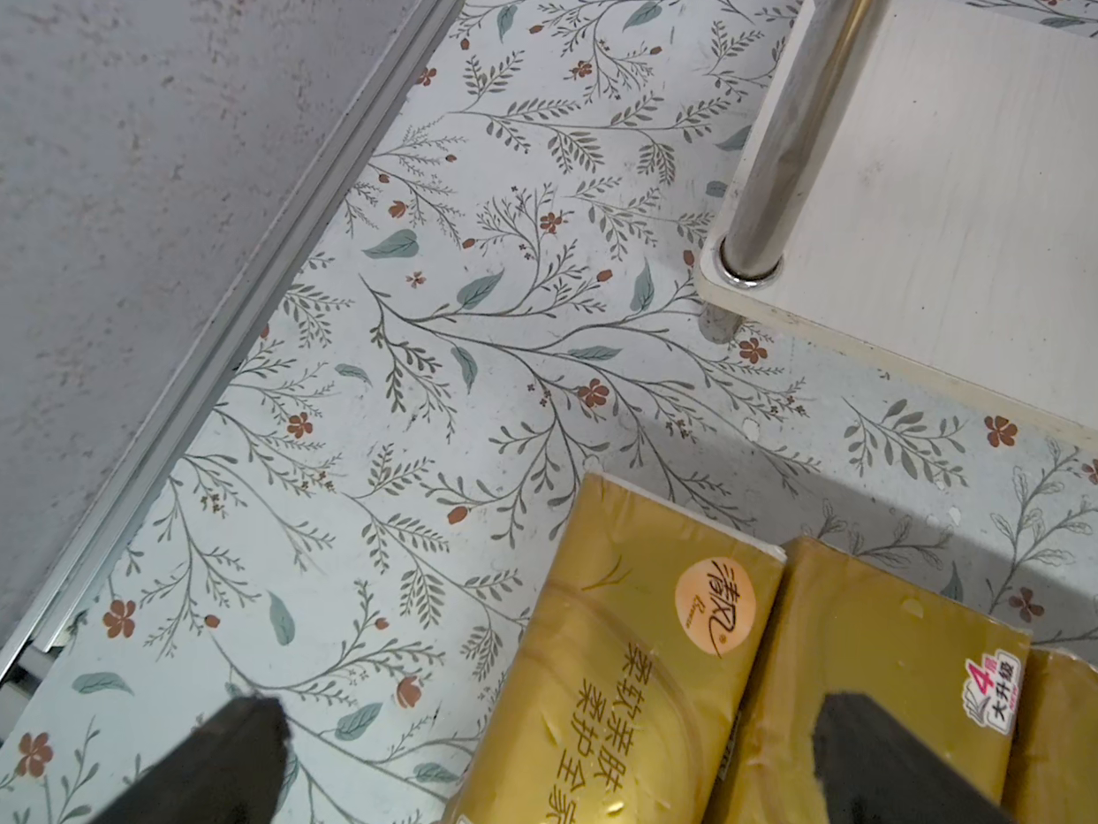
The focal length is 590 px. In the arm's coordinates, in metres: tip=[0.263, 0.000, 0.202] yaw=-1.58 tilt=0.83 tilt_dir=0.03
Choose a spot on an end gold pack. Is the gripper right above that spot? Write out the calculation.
End gold pack: at (631, 600)
Going straight down, the gripper lands at: (582, 674)
Gap right in the image ≈ 0.018 m
Gap up in the image ≈ 0.023 m
Image right, in the arm's axes = (cos(yaw), sin(yaw)) = (cos(-1.58), sin(-1.58)) = (-0.009, -1.000)
Image up, in the arm's axes = (-sin(yaw), cos(yaw)) = (1.000, -0.009)
Move = gap right × image right + gap up × image up = 0.018 × (-0.009, -1.000) + 0.023 × (1.000, -0.009) = (0.023, -0.018) m
Goal = tip + move = (0.263, 0.000) + (0.023, -0.018) = (0.286, -0.018) m
Distance to move = √(0.023² + (-0.018)²) = 0.029 m
Lined up (within 0.02 m)? 0.029 ≥ 0.02, so no
